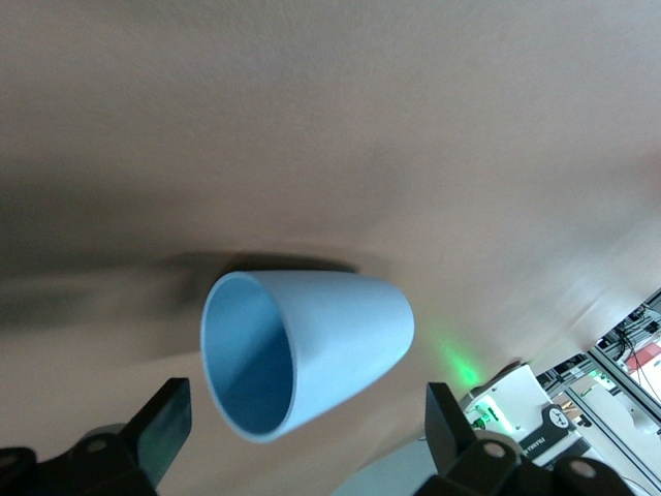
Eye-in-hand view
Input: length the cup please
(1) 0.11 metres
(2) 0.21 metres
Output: (1)
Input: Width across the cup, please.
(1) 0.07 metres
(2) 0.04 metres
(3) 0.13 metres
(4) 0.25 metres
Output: (1)
